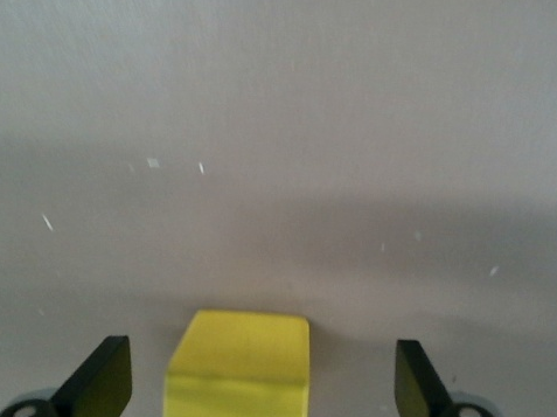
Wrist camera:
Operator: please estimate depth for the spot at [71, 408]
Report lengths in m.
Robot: 0.118
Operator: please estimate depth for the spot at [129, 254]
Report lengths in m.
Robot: 0.200
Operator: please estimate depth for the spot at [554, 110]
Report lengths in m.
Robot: 0.175
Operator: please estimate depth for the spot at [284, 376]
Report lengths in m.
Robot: 0.161
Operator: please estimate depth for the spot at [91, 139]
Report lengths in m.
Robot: 0.190
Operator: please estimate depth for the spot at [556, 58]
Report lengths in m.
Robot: 0.171
